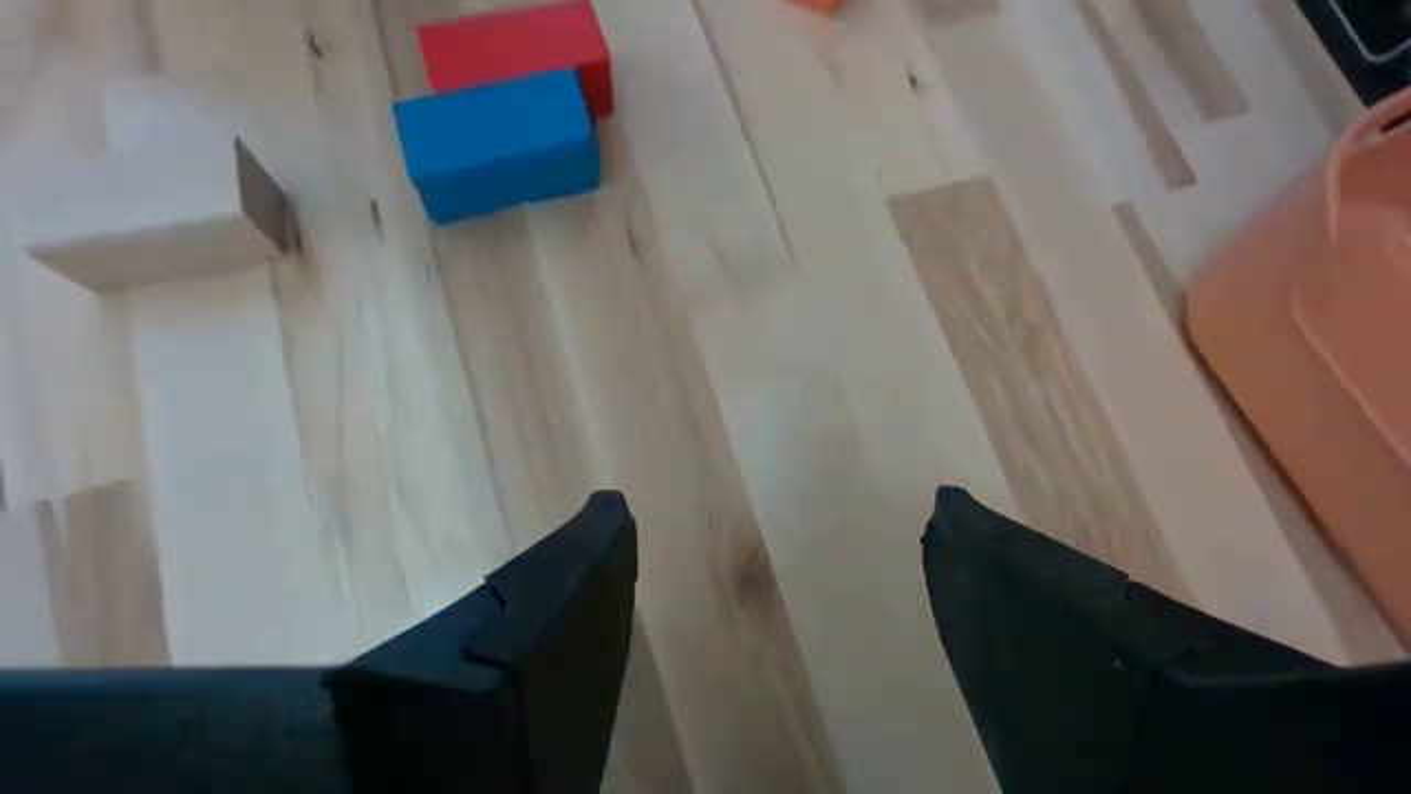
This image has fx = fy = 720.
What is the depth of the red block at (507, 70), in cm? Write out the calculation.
Real size ≈ 6.0 cm
Edge pixels: (430, 82), (609, 56)
Apparent size = sqrt((609 - 430)^2 + (82 - 56)^2) = 181 px
Depth = focal length * real size / apparent size = 720 * 6.0 / 181 = 23.9 cm
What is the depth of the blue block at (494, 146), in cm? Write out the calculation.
Real size ≈ 6.0 cm
Edge pixels: (406, 166), (591, 125)
Apparent size = sqrt((591 - 406)^2 + (166 - 125)^2) = 189 px
Depth = focal length * real size / apparent size = 720 * 6.0 / 189 = 22.9 cm
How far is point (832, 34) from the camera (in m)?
0.29
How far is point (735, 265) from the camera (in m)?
0.26
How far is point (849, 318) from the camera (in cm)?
25.5
